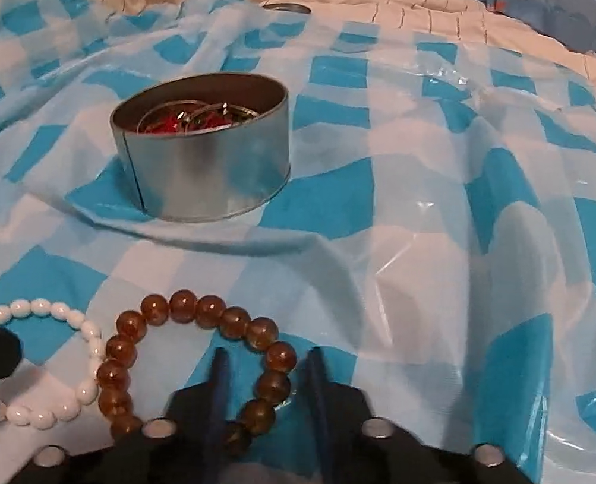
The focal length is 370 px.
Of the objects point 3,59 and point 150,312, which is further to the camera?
point 3,59

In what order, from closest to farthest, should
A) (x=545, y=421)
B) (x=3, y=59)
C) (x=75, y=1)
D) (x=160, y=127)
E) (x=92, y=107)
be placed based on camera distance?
(x=545, y=421) → (x=160, y=127) → (x=92, y=107) → (x=3, y=59) → (x=75, y=1)

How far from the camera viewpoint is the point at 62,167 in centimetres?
19.2

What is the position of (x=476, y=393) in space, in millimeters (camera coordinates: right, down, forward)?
(58, 47, 100)

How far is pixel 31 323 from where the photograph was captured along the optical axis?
0.12m

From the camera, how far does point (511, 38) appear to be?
0.55 metres

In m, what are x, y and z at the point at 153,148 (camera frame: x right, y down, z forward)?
(-0.066, -0.044, 0.155)

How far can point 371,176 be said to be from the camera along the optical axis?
0.18 meters

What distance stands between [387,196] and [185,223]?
9.9cm

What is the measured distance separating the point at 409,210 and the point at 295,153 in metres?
0.09

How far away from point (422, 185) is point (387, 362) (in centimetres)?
9.4

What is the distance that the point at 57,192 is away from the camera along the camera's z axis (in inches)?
7.16

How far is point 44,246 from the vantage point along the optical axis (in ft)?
0.53

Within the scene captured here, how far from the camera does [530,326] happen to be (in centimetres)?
9.1

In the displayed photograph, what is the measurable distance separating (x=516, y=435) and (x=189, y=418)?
0.284 ft

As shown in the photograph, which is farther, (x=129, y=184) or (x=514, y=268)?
(x=129, y=184)

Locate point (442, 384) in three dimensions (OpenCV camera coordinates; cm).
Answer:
(5.1, 4.8, 11.4)

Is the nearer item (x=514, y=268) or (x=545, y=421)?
(x=545, y=421)

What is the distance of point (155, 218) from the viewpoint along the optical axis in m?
0.18

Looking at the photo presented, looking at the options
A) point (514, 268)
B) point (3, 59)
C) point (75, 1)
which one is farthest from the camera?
point (75, 1)

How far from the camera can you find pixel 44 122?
23.9 centimetres

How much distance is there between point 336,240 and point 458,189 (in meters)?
0.08

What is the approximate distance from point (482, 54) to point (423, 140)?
322 mm
